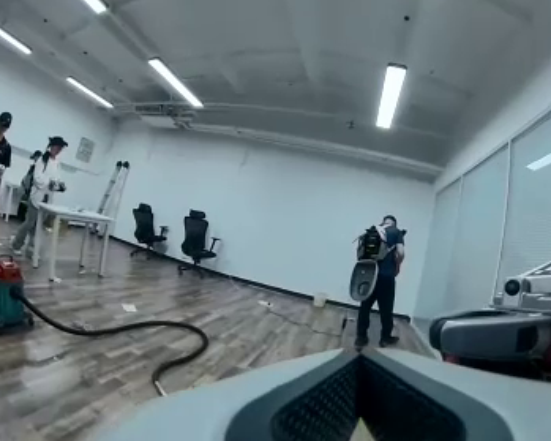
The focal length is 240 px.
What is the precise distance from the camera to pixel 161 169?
544.9 centimetres

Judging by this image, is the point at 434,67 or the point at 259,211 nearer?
the point at 434,67

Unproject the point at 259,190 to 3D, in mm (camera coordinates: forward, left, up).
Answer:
(4661, 305, 566)

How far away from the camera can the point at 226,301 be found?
129.48 inches

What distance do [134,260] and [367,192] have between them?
439.0 cm

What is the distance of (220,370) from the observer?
5.315 ft

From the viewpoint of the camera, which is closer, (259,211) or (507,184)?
(507,184)

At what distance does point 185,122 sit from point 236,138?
1102 mm

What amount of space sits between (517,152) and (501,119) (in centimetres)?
58.0

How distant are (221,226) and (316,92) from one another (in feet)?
9.95

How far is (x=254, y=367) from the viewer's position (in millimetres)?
1729

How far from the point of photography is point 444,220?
2878mm

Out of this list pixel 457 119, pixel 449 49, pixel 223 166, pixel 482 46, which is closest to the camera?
pixel 482 46

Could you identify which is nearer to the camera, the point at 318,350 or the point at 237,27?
the point at 318,350

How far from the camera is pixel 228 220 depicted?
478.3cm

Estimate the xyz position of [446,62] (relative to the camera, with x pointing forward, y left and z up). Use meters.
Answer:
(2.248, -2.003, 2.124)

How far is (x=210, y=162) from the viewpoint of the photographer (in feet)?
16.68

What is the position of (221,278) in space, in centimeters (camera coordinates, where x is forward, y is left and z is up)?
(453.5, 102.0, -106.5)

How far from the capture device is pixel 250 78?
4149 mm

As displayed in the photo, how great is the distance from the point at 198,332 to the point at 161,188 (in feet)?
13.19

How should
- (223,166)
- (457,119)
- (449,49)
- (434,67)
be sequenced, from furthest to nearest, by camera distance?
1. (223,166)
2. (457,119)
3. (434,67)
4. (449,49)

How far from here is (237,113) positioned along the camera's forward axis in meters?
4.82

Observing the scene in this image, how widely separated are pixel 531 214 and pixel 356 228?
2.96 meters
